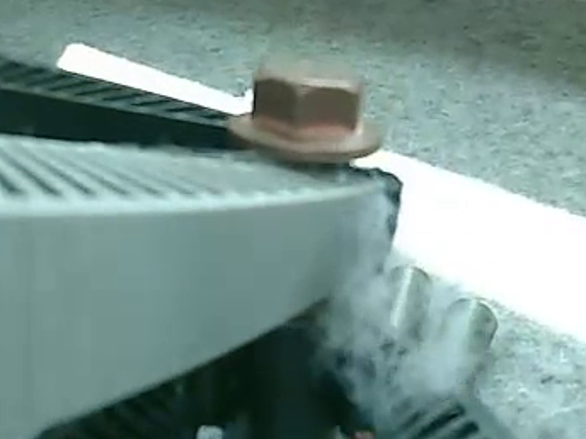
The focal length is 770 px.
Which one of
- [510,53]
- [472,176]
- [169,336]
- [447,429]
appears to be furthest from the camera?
[510,53]

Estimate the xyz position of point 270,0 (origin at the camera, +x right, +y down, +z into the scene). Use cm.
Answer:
(-1.5, -14.2, 49.1)

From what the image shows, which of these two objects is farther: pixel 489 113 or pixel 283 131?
pixel 489 113

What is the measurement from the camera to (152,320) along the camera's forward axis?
0.067 meters

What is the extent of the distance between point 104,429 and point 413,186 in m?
0.252

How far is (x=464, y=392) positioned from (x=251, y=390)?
1.21 inches

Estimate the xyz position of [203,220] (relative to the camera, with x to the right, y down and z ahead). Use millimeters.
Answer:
(-8, 0, 69)

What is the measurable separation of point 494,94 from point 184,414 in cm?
31.7

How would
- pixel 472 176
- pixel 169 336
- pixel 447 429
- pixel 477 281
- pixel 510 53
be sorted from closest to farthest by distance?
1. pixel 169 336
2. pixel 447 429
3. pixel 477 281
4. pixel 472 176
5. pixel 510 53

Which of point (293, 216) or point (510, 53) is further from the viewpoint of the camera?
point (510, 53)

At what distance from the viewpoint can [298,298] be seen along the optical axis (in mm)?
89

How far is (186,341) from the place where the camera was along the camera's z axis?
0.071 metres

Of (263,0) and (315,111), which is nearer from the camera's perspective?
(315,111)

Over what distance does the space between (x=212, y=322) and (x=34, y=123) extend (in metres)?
0.041

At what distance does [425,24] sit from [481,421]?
0.382 metres

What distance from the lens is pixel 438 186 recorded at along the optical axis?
13.02 inches

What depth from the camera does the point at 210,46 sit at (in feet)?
1.475

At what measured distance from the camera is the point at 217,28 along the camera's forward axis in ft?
1.540

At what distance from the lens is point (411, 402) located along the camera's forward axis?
0.329 ft

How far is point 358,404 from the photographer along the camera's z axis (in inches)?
4.22

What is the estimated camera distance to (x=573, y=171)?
329mm

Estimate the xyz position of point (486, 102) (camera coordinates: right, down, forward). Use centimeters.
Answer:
(9.6, -5.8, 37.7)
